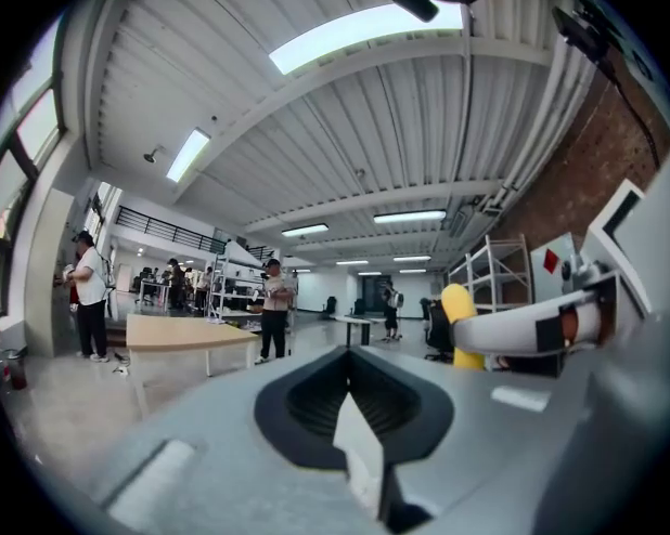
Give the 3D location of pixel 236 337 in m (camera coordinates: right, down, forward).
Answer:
(-0.755, 0.535, 1.102)

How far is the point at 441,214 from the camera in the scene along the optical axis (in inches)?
80.56

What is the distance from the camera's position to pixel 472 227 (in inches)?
98.08

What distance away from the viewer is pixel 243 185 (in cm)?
221.7

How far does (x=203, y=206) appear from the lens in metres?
2.735

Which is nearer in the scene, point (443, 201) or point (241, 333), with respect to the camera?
point (241, 333)

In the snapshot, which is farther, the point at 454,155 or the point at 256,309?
the point at 256,309

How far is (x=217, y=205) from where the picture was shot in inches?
108.21

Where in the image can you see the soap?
(458, 316)

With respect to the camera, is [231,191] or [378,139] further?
[231,191]

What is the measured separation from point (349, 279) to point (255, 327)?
2.944m

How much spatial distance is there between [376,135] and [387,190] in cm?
93.9

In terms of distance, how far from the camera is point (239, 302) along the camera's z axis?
11.666ft

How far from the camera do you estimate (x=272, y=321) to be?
2.108m

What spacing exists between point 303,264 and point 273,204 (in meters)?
2.448

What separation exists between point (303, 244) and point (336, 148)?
331.5 cm

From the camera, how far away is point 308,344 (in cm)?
316.2

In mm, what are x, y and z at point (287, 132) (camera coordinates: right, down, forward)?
(-496, -1385, 1370)
